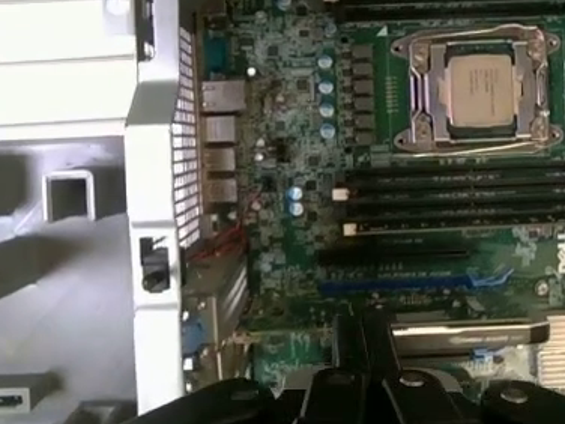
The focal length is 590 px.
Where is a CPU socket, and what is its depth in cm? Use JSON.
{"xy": [480, 78], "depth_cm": 35.0}
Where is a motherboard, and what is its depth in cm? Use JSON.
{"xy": [457, 133], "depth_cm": 35.6}
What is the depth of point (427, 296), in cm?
32.9
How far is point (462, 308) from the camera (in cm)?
30.6
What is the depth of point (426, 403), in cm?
9.8
